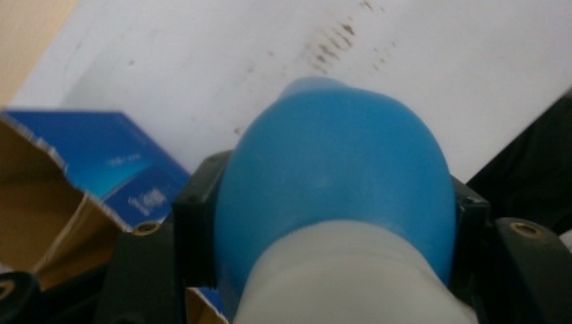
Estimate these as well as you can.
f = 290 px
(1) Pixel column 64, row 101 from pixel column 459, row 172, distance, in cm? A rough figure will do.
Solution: 52
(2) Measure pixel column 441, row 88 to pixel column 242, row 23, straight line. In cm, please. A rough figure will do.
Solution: 25
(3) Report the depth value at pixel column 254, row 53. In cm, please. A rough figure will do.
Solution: 35
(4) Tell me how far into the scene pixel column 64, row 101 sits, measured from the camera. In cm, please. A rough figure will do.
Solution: 38
